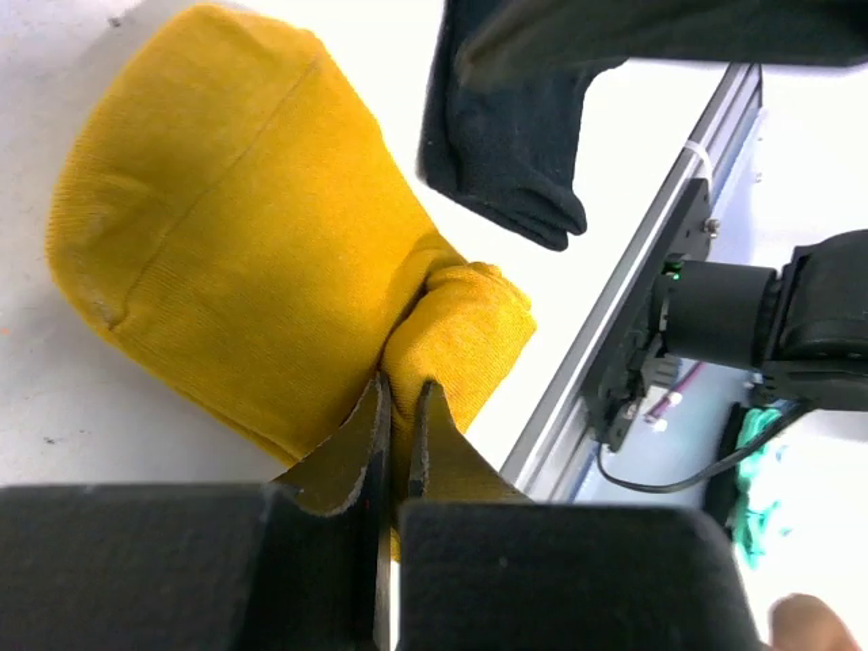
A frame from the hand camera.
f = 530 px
> Assuming camera axes x right, y down, z forward, what's the position vector of the black sock with respect to the gripper fingertips, in centimetres?
(2.6, -7.3, 1.5)
